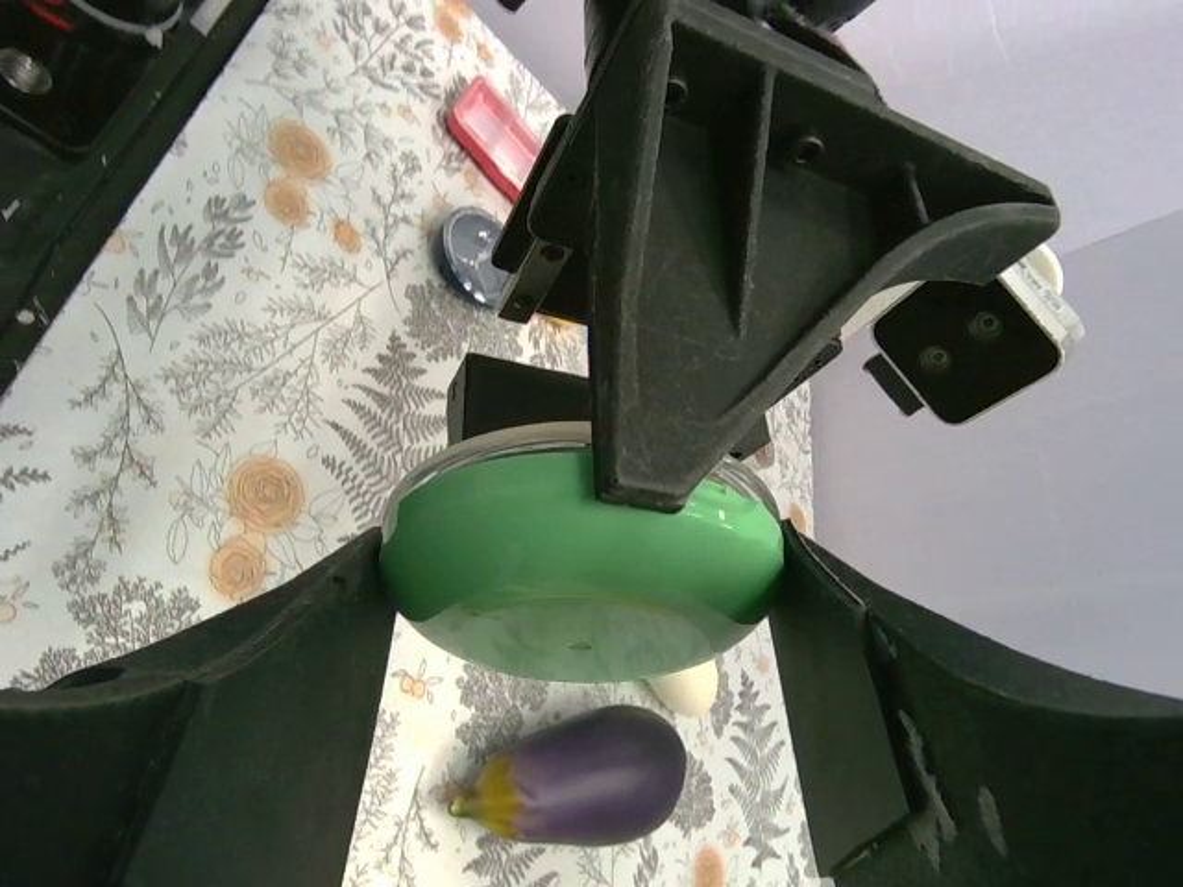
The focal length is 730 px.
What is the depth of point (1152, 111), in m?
0.657
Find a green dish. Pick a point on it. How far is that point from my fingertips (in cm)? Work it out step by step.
Where the fingertips would meet: at (585, 545), depth ≈ 14.9 cm
Green dish: at (536, 581), depth ≈ 10.9 cm
Ahead = object depth - fingertip depth = 10.9 - 14.9 = -4.0 cm
Right of the fingertips ≈ -0.7 cm
Down from the fingertips ≈ 0.0 cm
Straight-line distance = √(ahead² + right² + down²) = √((-4.0)² + (-0.7)² + 0.0²) = 4.1 cm
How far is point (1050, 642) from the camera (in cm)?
63.8
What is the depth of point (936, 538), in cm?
75.3
